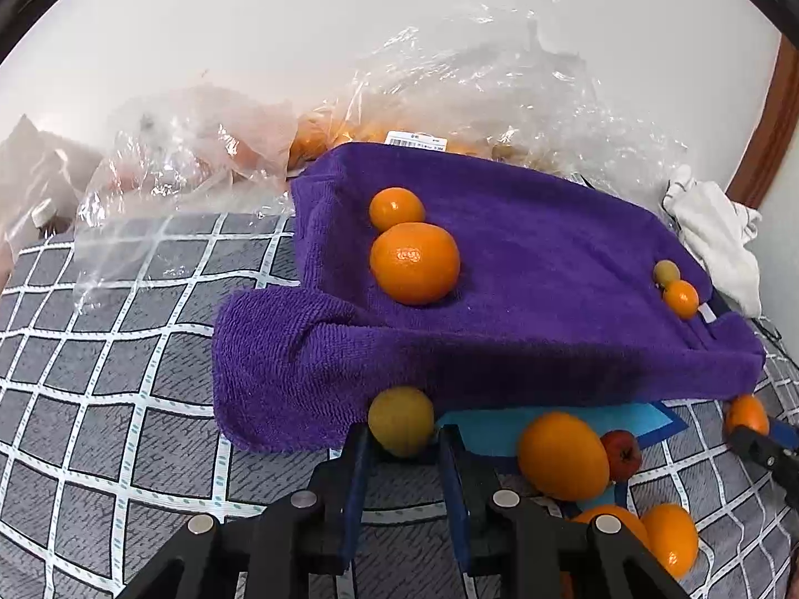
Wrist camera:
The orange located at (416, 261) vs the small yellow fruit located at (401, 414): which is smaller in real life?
The small yellow fruit.

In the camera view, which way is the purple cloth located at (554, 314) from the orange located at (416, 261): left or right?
Right.

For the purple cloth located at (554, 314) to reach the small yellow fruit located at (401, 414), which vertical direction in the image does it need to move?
Down.

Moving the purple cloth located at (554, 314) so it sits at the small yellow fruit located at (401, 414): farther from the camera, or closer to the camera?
Closer.

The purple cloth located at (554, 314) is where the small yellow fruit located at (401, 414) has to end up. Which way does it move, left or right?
Right.

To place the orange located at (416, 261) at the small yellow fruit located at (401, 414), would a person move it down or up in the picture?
Down.

